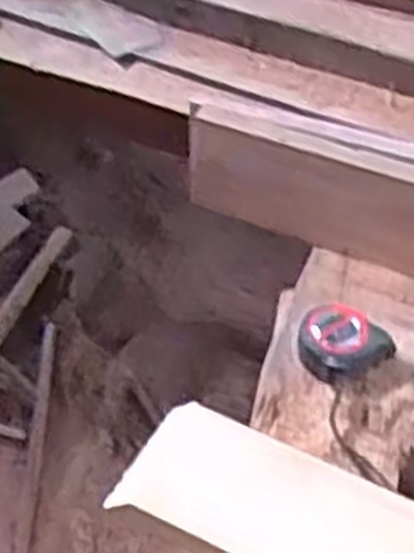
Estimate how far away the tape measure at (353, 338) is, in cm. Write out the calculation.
Edges: (297, 342), (395, 343)
True size ≈ 8.5 cm
Size in the image = sqrt((395 - 297)^2 + (343 - 342)^2) = 98 px
Focal length ≈ 1000 px
Distance from the camera = focal length * true size / size in the image = 1000 * 8.5 / 98 = 86.7 cm
